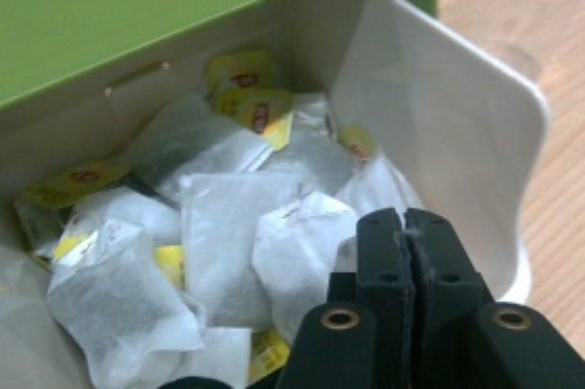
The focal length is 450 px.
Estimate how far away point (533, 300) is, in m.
0.210
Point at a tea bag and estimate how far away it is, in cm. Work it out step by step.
Pixel: (304, 227)
Edge pixels: (271, 306), (320, 194)
Size in the image = sqrt((320 - 271)^2 + (306 - 194)^2) = 122 px
Real size: about 4.2 cm
Depth = focal length * real size / size in the image = 450 * 4.2 / 122 = 15.5 cm
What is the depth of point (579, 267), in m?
0.220
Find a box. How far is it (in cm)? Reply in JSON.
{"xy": [444, 105], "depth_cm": 13.7}
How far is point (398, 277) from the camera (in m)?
0.084
